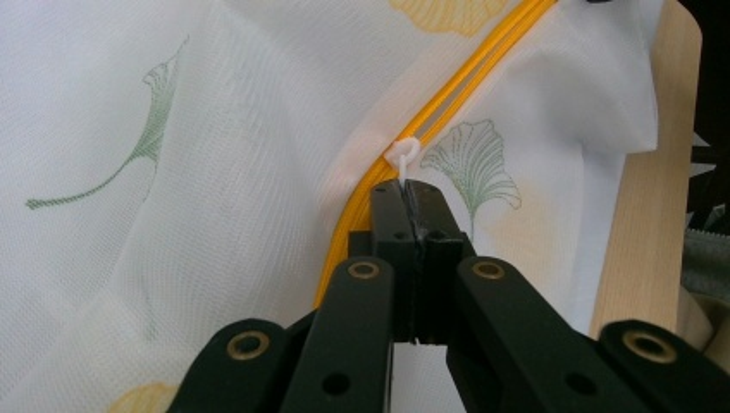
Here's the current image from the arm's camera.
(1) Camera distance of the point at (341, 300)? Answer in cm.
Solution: About 6.4 cm
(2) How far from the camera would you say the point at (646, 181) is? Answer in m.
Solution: About 0.225 m
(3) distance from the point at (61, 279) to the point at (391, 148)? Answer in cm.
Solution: About 9.5 cm
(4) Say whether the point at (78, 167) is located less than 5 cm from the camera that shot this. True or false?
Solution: False
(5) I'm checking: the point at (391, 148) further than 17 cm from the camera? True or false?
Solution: False
